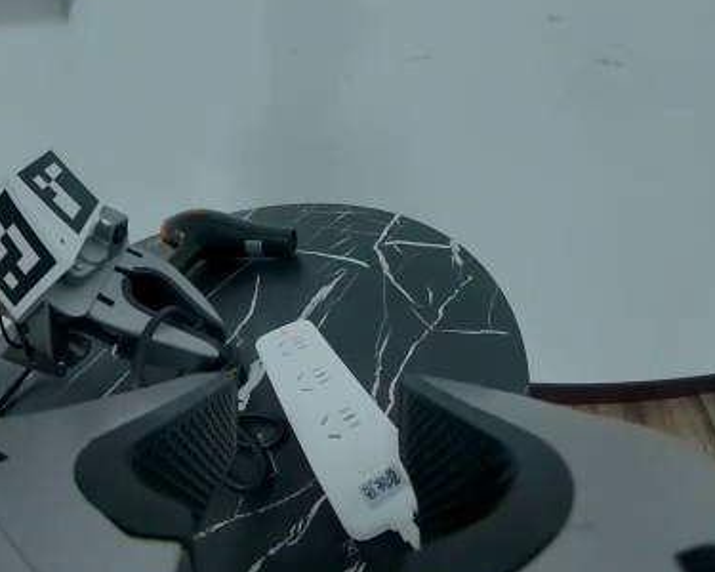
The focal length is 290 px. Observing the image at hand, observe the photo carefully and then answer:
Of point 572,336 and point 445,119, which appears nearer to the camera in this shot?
point 445,119

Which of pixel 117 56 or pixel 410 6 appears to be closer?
pixel 410 6

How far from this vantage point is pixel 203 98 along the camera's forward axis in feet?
1.931

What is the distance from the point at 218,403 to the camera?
0.268ft

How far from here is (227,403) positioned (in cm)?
8.8

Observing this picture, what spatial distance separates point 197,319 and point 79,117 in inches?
50.26

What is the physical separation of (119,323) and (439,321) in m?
0.269

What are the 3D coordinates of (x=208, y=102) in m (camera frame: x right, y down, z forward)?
(-0.389, -0.474, 0.592)

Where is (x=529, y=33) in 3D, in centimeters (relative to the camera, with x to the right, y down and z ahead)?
(34.4, -45.6, 37.8)

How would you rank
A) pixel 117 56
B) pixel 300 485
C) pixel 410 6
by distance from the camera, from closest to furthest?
pixel 300 485 < pixel 410 6 < pixel 117 56

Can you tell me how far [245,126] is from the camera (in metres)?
0.612

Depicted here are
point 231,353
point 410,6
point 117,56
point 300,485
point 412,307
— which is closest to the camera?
point 300,485

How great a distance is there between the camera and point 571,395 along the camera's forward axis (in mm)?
711

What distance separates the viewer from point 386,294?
335 millimetres

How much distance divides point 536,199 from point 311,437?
0.628 metres

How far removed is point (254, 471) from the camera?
175 mm

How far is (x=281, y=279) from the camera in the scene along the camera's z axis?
378 millimetres

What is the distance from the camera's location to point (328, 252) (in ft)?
1.421

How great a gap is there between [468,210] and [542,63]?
34.0 centimetres

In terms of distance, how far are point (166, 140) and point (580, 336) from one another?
132.9cm

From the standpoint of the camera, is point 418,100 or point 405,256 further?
point 418,100

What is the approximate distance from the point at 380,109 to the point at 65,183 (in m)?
0.564

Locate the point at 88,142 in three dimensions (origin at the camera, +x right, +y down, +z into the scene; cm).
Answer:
(-106.0, -52.7, 75.3)
